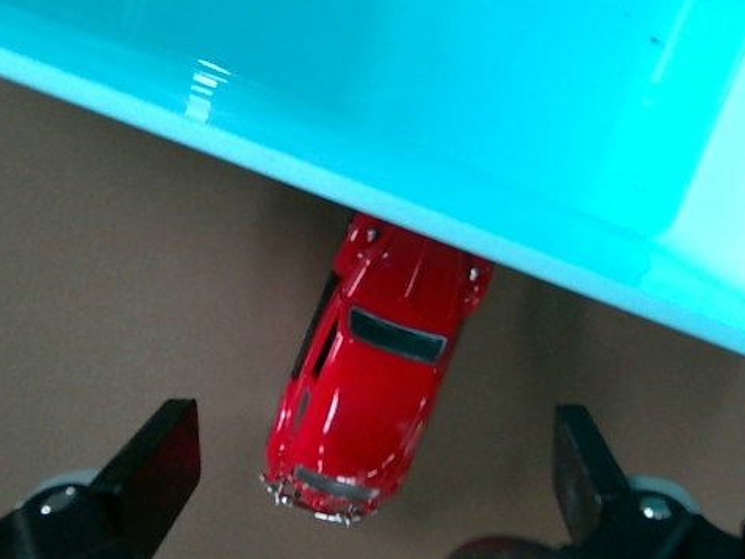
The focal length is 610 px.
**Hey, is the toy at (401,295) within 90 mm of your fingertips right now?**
Yes

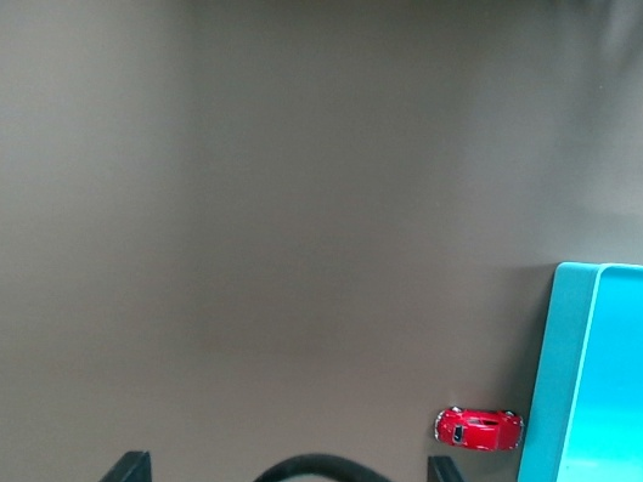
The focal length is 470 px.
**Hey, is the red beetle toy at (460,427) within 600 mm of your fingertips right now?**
Yes

